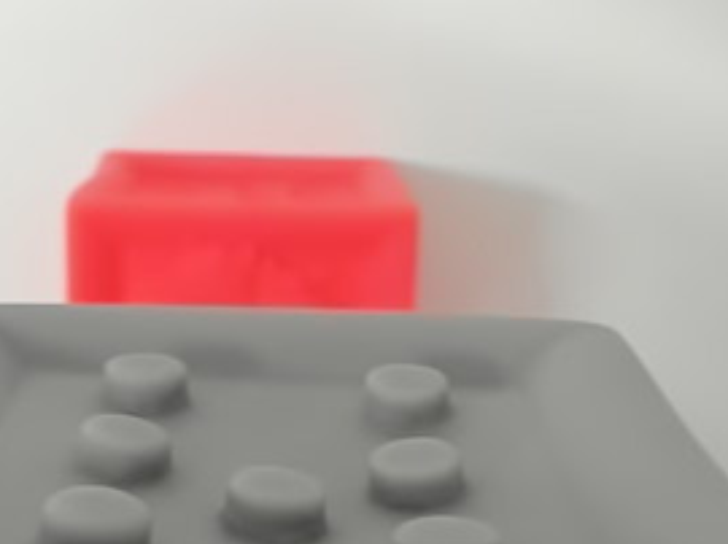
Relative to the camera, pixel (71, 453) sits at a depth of 87 millimeters.
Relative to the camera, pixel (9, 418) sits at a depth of 92 millimeters.
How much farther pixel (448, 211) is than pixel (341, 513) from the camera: 181 millimeters.
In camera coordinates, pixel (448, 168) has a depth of 261 millimeters.
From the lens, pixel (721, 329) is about 271 millimeters away.
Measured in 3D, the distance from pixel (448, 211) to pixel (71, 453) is 180 millimeters.
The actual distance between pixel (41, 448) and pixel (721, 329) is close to 204 millimeters.
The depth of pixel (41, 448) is 88 millimeters.
